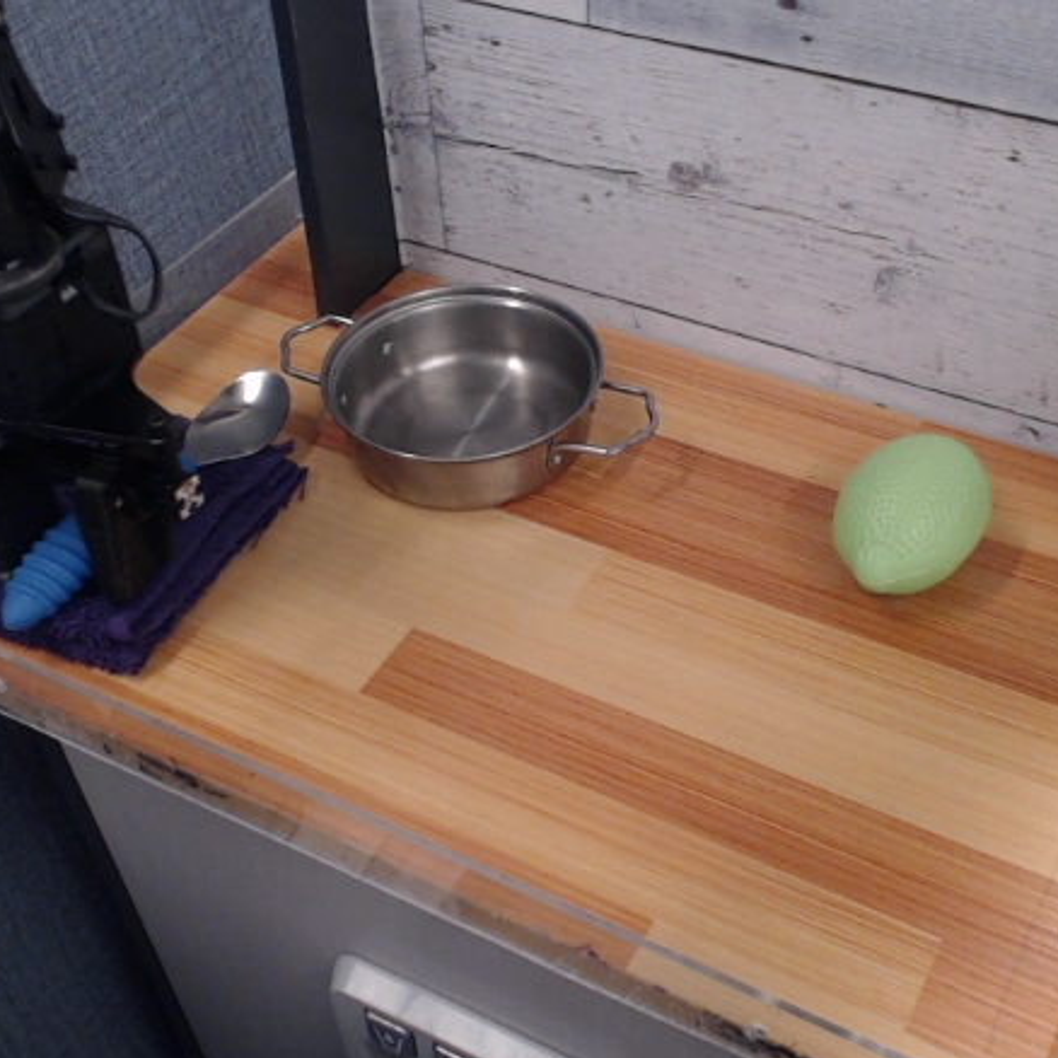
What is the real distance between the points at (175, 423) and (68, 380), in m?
0.035
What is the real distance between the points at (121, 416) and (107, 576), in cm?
5.4
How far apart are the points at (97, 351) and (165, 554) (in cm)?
6.9
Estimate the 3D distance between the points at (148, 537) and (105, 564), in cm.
1.8
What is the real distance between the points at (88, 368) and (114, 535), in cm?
4.9
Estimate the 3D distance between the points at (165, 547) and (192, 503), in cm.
3.8
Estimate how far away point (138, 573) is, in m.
0.455
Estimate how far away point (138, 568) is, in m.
0.455
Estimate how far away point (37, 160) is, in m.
0.381
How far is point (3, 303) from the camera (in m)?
0.389
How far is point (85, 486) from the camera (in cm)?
42.2
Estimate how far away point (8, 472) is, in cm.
45.8
